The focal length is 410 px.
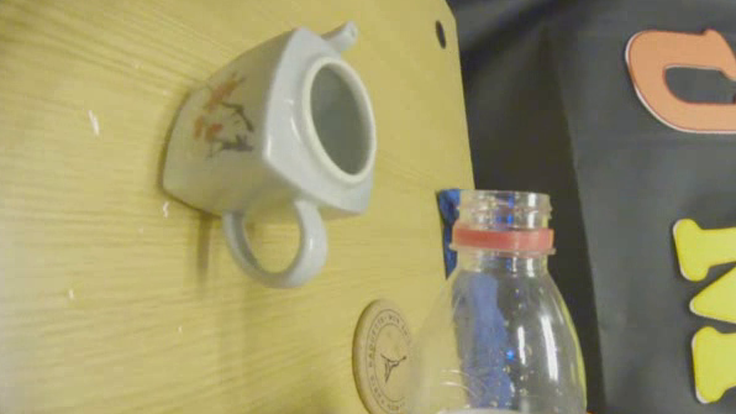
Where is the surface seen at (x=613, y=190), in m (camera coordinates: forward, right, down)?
(0.583, 0.413, -0.040)

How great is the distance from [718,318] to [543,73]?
630mm

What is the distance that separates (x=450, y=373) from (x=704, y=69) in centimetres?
91.7

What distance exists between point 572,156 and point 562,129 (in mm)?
67

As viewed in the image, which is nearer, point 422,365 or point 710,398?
point 422,365

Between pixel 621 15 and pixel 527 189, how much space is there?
0.569m

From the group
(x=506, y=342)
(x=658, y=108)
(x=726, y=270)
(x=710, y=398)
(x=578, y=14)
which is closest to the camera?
(x=506, y=342)

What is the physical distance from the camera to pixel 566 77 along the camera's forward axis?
2.260 ft

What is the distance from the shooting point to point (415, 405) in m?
0.109

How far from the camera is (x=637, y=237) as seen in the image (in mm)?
540

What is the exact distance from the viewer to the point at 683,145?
1.827 feet

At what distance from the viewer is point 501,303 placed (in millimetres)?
105

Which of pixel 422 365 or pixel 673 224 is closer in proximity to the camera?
pixel 422 365

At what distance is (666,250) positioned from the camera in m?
0.512

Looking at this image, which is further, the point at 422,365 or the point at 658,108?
the point at 658,108

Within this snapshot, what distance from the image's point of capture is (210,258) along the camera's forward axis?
0.149 meters

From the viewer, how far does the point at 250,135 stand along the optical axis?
102mm

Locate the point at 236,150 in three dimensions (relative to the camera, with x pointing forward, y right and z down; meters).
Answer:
(0.104, -0.037, -0.018)

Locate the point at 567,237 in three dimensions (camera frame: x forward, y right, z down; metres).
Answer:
(0.590, 0.326, 0.055)

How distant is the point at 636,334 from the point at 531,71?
612 millimetres

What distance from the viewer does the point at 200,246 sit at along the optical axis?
14.6 cm

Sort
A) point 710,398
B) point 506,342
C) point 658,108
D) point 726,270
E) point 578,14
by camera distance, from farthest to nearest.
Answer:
point 578,14, point 658,108, point 726,270, point 710,398, point 506,342

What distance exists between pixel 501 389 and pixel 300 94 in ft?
0.356
